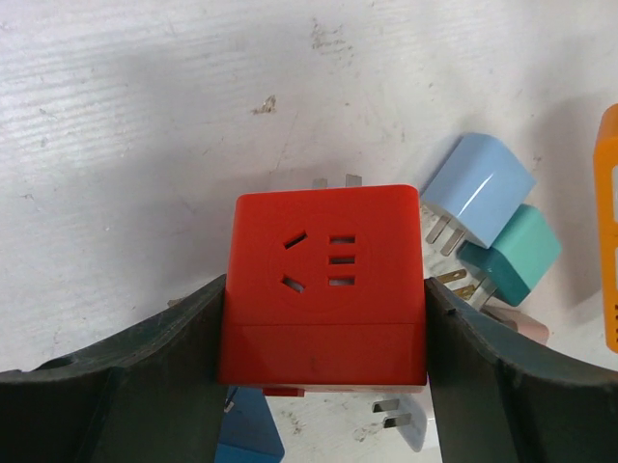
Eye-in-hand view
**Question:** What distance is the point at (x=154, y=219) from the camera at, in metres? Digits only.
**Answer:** 0.177

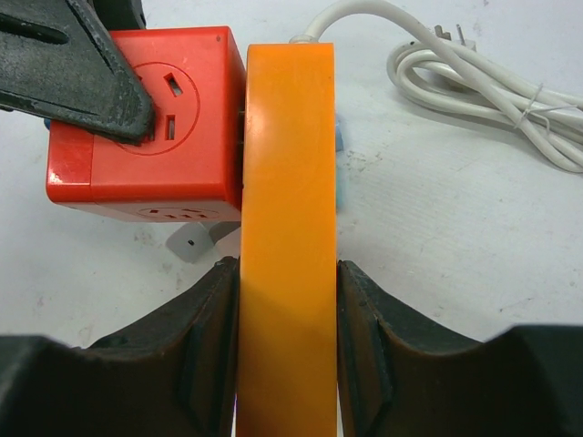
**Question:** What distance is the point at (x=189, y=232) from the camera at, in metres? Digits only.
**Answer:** 0.264

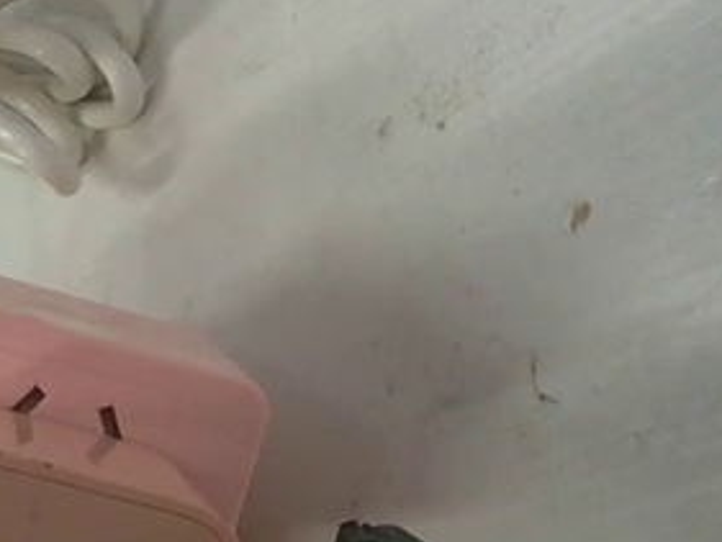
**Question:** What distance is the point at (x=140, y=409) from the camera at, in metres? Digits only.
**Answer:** 0.156

